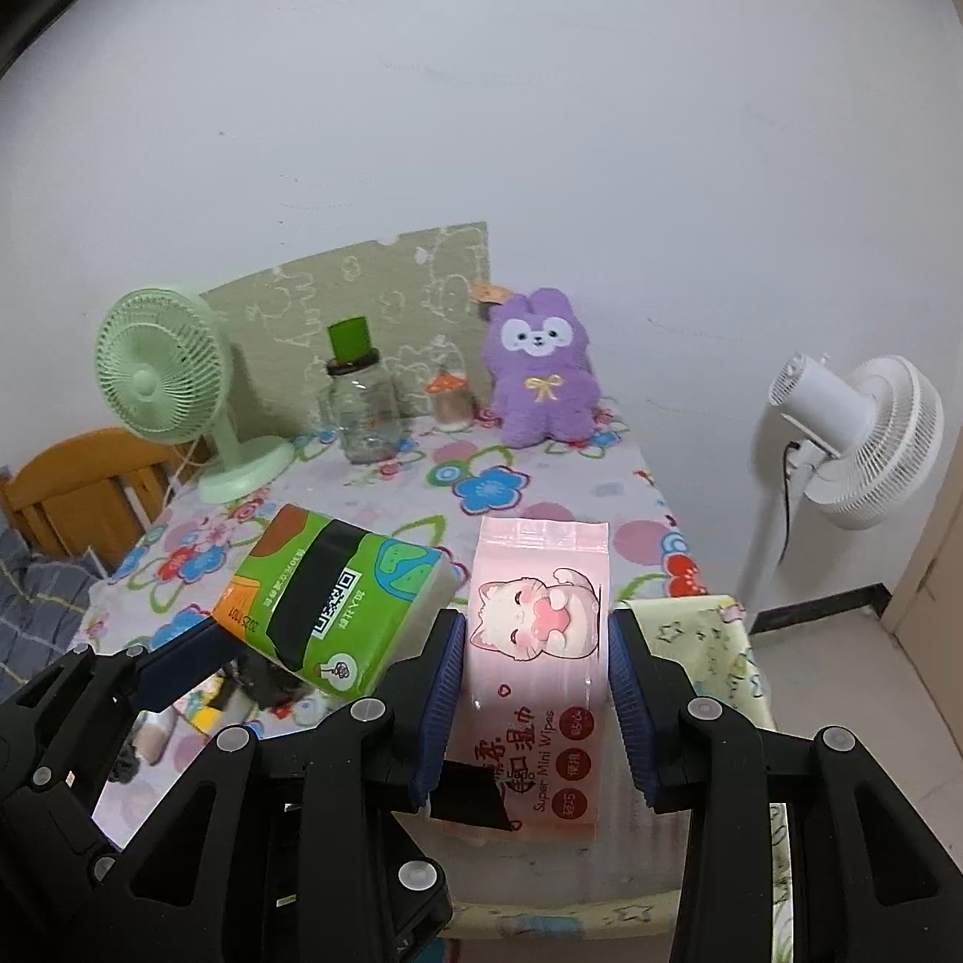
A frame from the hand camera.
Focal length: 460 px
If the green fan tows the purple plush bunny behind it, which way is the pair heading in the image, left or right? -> left
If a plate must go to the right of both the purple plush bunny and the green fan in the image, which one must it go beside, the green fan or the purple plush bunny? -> the purple plush bunny
